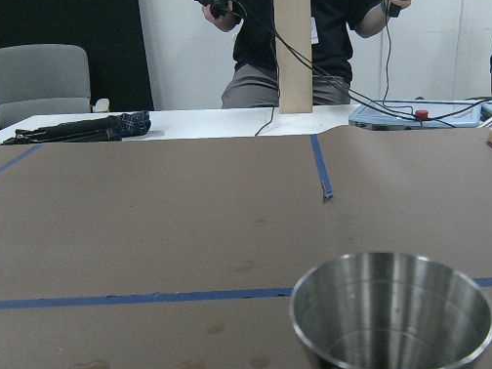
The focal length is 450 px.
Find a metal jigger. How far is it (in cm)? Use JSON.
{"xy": [393, 327], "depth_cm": 13.3}
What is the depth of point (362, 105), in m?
1.18
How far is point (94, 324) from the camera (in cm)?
29.0
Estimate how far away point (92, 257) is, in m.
0.37
